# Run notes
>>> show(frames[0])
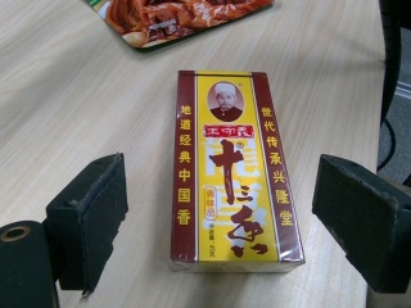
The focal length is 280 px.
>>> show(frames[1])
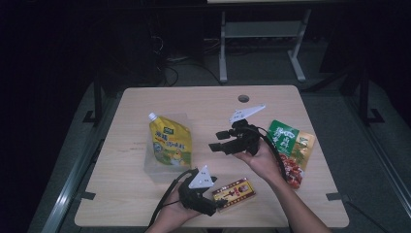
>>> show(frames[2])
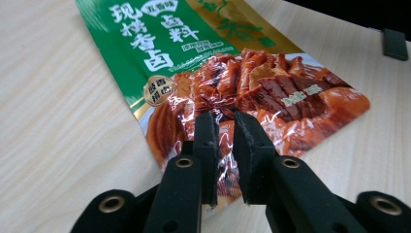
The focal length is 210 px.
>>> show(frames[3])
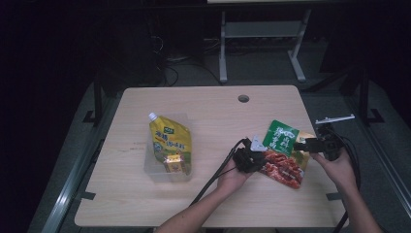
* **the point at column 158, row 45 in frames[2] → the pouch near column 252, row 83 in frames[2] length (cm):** 8.6
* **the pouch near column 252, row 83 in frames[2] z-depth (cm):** 16.2
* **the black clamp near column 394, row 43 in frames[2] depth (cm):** 20.9
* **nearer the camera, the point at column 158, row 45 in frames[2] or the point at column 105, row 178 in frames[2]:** point at column 105, row 178 in frames[2]
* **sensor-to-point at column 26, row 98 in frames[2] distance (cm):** 15.8
